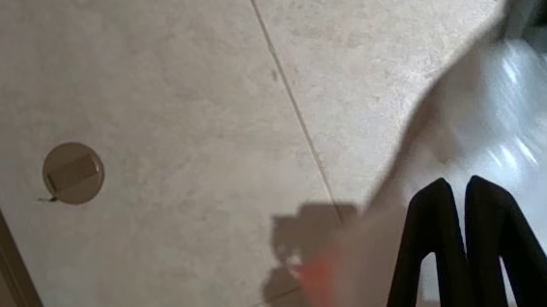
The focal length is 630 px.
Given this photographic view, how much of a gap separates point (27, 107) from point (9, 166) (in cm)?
5.8

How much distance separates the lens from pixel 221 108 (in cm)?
61.5

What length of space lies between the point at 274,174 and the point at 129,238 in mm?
153

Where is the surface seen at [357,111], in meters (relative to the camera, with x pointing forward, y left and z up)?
(0.593, -0.077, 0.039)

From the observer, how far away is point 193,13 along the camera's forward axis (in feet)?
2.031

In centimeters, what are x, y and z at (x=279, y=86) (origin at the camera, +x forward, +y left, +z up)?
(60.4, -0.7, 6.1)

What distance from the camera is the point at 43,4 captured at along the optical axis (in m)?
0.645

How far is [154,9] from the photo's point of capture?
0.626m

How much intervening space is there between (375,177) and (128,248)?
0.246m

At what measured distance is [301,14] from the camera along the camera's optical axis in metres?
0.600

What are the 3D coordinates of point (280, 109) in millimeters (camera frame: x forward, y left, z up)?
(605, -8, 40)

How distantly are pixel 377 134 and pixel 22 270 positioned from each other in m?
0.360

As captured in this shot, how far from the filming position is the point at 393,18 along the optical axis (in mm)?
583

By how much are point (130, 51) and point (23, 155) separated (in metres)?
0.142

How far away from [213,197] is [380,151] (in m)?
0.164

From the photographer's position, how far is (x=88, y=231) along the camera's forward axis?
0.642 metres

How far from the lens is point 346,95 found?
0.593m

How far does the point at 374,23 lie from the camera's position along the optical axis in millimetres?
586
